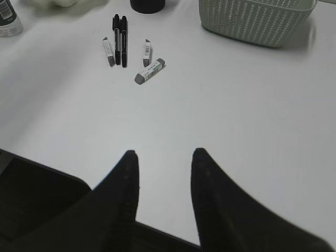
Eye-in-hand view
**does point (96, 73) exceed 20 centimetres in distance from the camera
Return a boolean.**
True

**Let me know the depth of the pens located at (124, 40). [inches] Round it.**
19 inches

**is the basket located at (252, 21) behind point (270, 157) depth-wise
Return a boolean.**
True

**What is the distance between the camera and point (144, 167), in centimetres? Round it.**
35 centimetres

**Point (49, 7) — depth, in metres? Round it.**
0.54 metres

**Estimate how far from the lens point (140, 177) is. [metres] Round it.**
0.34 metres

